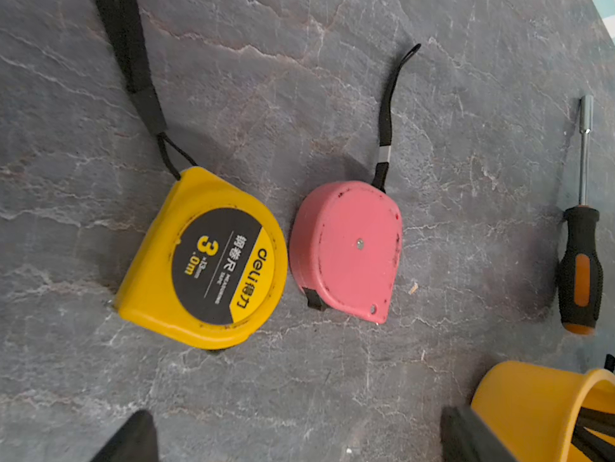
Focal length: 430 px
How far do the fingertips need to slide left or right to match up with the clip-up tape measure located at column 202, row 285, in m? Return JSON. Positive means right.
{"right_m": -0.033}
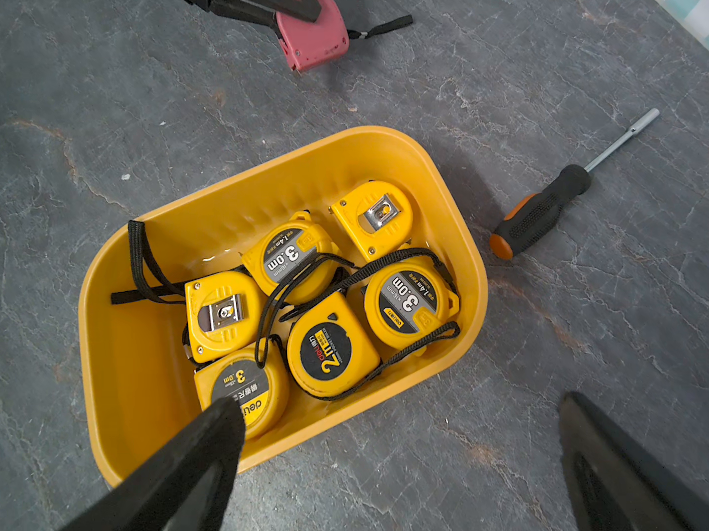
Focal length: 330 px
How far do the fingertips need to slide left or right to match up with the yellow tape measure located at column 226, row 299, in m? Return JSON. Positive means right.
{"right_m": -0.126}
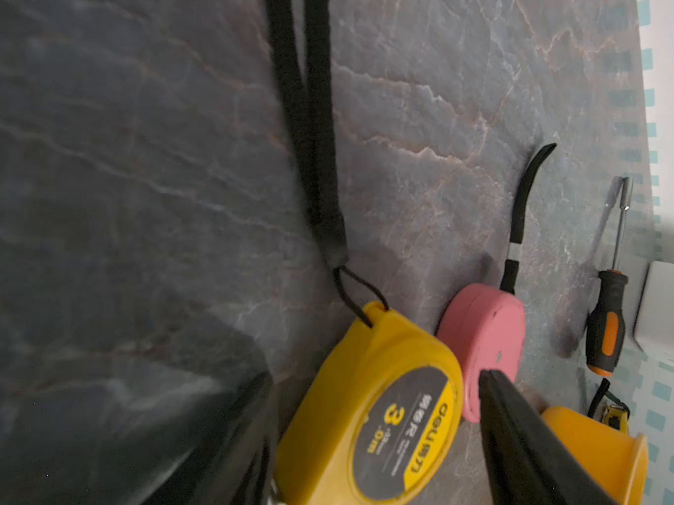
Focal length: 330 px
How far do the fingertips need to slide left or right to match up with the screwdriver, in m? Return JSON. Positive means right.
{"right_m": 0.227}
